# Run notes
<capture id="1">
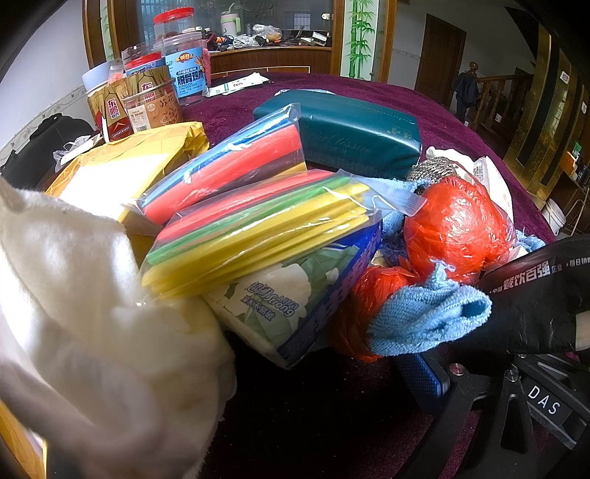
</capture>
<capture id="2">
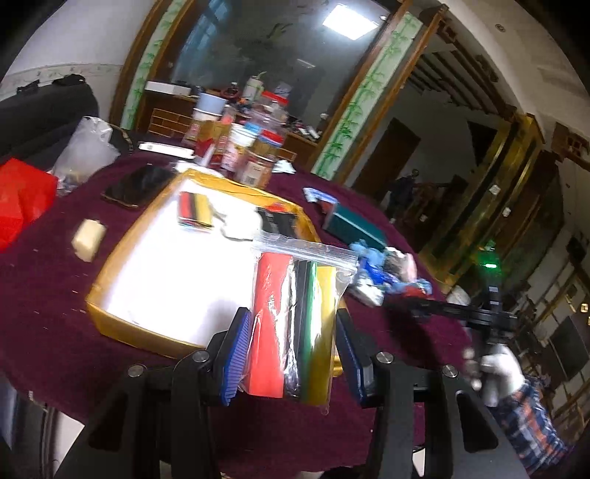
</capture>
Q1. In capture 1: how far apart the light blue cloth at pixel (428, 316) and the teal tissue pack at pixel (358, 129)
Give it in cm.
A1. That's roughly 14.9 centimetres.

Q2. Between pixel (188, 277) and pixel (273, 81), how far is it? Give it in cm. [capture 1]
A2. Roughly 56.0 centimetres in a straight line.

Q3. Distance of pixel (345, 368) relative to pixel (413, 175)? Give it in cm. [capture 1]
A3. Close to 11.5 centimetres.

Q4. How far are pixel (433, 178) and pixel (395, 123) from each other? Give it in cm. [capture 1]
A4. My estimate is 8.9 centimetres.

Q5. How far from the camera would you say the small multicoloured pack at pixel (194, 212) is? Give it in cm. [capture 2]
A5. Roughly 29.2 centimetres.

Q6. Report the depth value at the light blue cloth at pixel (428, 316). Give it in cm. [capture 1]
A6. Estimated at 5.7 centimetres.

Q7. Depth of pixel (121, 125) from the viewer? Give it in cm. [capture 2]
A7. The depth is 111.0 centimetres.

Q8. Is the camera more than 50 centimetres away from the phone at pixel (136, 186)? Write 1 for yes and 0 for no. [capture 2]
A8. 0

